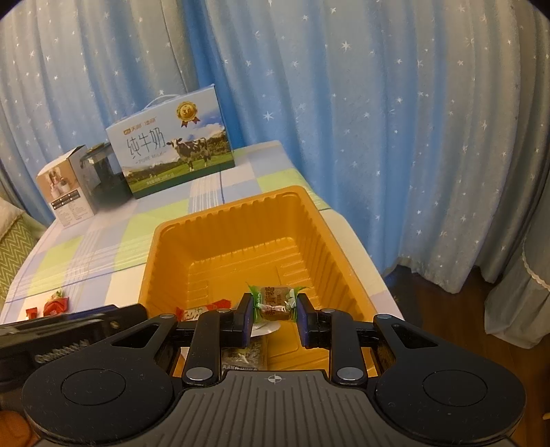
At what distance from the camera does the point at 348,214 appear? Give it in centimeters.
roughly 89.5 cm
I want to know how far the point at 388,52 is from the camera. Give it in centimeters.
roughly 54.0 cm
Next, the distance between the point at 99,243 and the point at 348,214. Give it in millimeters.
roughly 777 mm
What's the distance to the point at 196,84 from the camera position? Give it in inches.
roughly 24.2 in
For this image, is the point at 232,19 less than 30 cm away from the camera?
no
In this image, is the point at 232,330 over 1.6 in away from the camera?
yes
